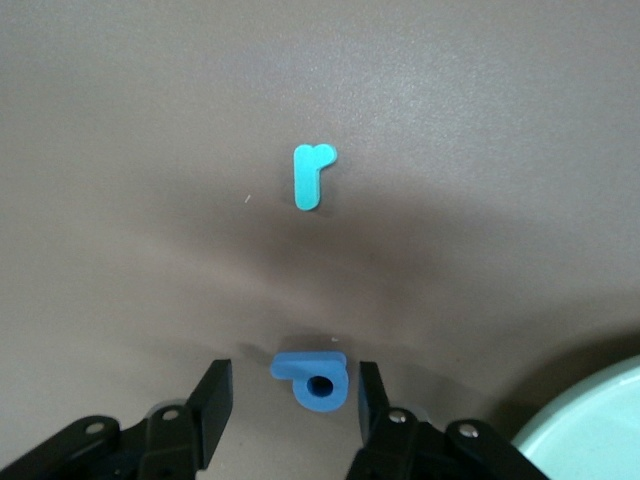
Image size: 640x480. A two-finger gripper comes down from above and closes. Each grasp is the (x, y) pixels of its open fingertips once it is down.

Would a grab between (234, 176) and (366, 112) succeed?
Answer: No

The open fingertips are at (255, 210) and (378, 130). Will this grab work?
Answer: Yes

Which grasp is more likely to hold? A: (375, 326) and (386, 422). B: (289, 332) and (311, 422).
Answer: B

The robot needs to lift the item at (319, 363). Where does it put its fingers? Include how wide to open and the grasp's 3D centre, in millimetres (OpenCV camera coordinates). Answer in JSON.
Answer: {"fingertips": [[307, 329], [319, 423]], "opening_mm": 46, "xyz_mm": [-4, 61, 174]}

